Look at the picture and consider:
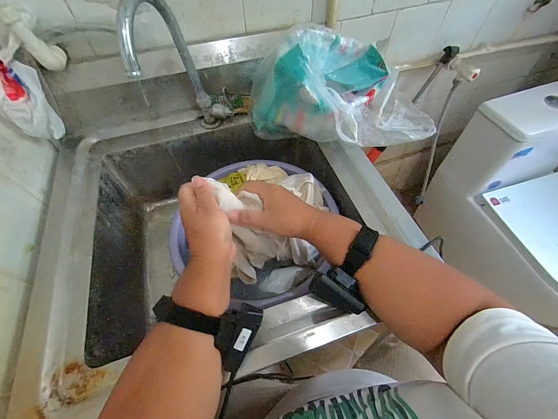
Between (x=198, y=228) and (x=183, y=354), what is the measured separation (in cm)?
13.7

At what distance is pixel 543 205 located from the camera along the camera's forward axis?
2.738 feet

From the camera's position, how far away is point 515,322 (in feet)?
0.803

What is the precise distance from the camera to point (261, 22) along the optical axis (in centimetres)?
52.5

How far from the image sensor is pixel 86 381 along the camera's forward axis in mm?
313

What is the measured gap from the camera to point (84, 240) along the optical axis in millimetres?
415

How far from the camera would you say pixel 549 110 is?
68.0 centimetres

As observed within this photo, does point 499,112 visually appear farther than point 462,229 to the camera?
No

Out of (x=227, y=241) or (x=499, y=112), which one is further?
(x=499, y=112)

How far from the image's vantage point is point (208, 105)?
52.6 centimetres

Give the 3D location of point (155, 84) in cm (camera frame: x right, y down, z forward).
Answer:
(-25.7, -26.1, 52.7)

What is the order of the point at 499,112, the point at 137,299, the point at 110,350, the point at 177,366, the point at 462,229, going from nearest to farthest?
the point at 177,366, the point at 110,350, the point at 137,299, the point at 499,112, the point at 462,229

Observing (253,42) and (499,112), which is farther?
(499,112)

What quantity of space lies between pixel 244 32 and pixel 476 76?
0.595 meters

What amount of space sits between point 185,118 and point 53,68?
229mm

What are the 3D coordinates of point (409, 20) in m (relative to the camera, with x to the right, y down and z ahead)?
(0.320, -0.463, 0.619)

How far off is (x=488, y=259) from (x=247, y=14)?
40.93 inches

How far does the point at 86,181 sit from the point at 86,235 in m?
0.120

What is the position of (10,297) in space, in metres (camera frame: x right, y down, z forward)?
(-0.370, 0.122, 0.347)

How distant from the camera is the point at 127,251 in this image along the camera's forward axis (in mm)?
523

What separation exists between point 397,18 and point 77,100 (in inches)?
28.84

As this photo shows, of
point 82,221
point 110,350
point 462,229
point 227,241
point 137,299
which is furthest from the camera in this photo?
point 462,229

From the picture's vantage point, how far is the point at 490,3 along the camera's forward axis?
0.644 metres
